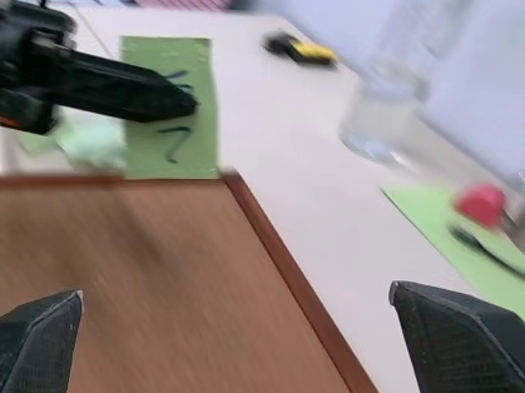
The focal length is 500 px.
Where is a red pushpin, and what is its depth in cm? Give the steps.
Position in the image: (480, 202)
Endpoints: (463, 193), (504, 214)
Size in the image = √((504 − 463)² + (214 − 193)²) = 46 px
True size ≈ 4.4 cm
Distance from the camera = focal length × true size ÷ size in the image = 500 × 4.4 ÷ 46 = 47.8 cm
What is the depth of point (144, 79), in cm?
24.4
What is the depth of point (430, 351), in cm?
8.9
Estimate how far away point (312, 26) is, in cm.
87.9
